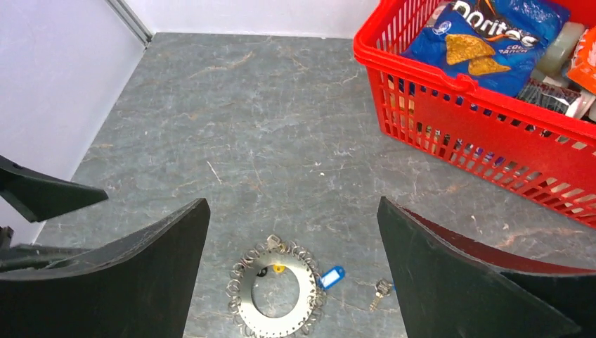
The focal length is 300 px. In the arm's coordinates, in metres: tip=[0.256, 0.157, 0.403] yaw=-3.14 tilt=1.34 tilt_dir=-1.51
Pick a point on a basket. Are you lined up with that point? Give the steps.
Basket: at (477, 133)
Going straight down, the gripper lands at: (349, 283)
Error right in the picture ≈ 0.195 m
Error up in the picture ≈ 0.171 m
Picture right, in the arm's axes = (cos(yaw), sin(yaw)) = (cos(-3.14), sin(-3.14)) = (-1.000, -0.002)
Picture up, in the arm's axes = (-sin(yaw), cos(yaw)) = (0.002, -1.000)
Move = error right · picture right + error up · picture up = 0.195 · (-1.000, -0.002) + 0.171 · (0.002, -1.000) = (-0.195, -0.171) m
Goal = tip + move = (0.256, 0.157) + (-0.195, -0.171) = (0.061, -0.014) m
Distance to move = √((-0.195)² + (-0.171)²) = 0.259 m
Lined up (within 0.02 m)? 0.259 ≥ 0.02, so no
